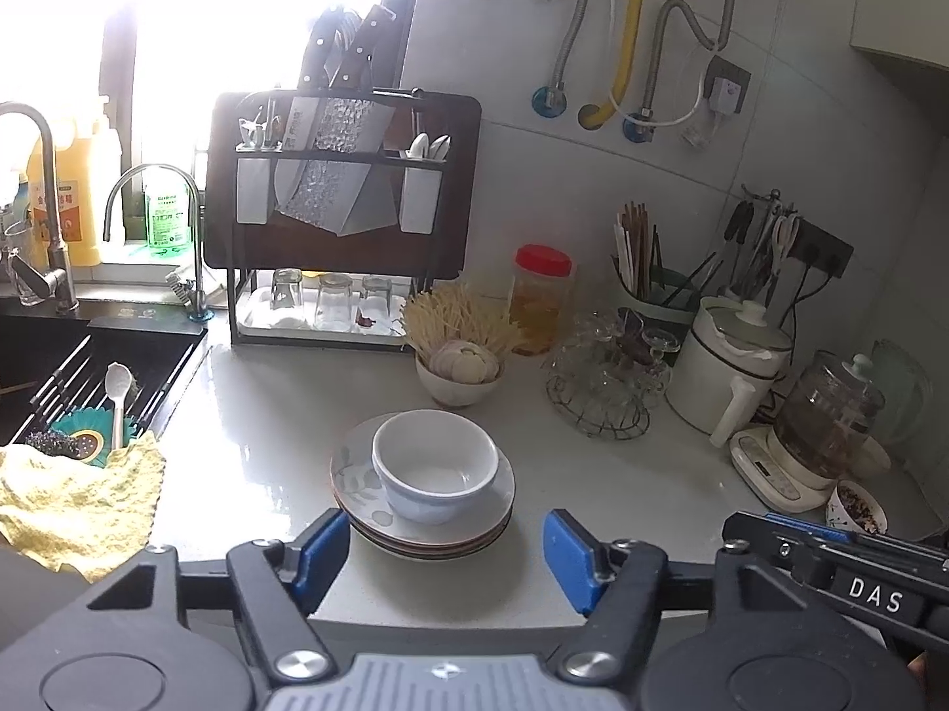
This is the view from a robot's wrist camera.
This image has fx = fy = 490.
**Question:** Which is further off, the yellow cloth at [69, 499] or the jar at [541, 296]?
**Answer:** The jar

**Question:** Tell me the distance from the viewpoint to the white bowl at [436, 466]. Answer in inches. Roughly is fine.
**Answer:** 21 in

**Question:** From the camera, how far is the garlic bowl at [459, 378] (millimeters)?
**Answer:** 608 mm

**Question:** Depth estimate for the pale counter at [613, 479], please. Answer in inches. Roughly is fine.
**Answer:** 24 in

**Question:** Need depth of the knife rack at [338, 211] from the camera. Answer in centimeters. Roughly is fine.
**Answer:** 62 cm

